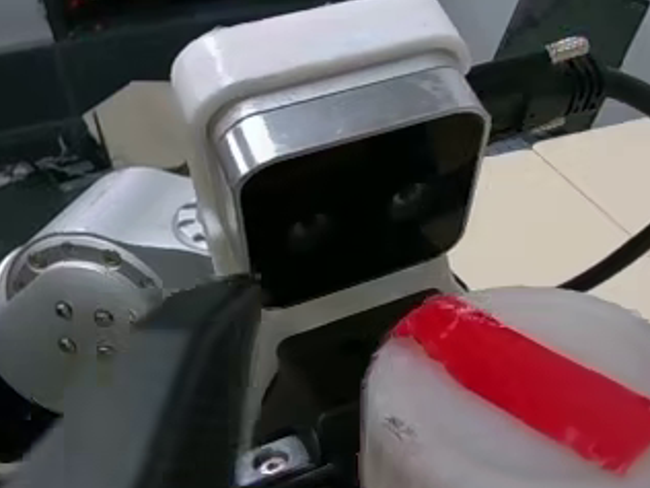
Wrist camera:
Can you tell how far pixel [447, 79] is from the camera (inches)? Maybe 4.9 in.
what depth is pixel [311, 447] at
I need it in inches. Looks like 6.1 in.
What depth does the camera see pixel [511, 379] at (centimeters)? Close to 8.5 cm.
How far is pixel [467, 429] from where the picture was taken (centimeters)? That's 8.3 cm.
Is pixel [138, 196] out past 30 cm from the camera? no
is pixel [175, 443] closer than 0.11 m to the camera yes
